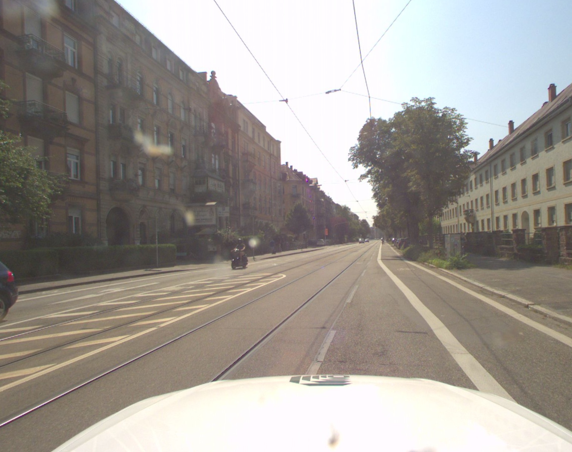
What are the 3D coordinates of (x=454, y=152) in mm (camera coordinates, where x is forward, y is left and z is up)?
(21704, -10303, 4400)

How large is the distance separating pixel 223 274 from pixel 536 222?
27.7 m

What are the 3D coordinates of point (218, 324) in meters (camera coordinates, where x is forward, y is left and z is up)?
(6.83, 1.23, -1.81)

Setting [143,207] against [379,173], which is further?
[379,173]

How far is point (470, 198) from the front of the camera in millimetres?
52428

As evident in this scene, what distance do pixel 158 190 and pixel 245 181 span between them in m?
19.5

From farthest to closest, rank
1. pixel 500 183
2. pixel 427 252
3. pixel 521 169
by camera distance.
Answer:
pixel 500 183 > pixel 521 169 > pixel 427 252

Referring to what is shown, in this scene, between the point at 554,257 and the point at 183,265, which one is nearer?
the point at 554,257

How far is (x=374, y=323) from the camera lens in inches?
246

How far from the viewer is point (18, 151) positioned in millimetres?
13928

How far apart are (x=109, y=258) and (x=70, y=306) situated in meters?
10.0

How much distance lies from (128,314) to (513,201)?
37.9 meters

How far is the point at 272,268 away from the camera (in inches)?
801

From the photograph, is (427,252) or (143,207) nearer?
(427,252)

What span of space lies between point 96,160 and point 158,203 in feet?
24.2

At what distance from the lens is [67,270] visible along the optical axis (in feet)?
61.1

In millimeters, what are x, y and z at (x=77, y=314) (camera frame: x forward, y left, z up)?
(8566, 4634, -1963)

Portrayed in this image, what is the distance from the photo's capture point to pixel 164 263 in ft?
76.5

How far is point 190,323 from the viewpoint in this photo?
708 centimetres

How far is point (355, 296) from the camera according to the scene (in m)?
9.34

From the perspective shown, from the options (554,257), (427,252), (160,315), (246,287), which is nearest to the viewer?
(160,315)

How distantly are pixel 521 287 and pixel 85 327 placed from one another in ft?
34.4

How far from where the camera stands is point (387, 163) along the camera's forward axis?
28.9 meters
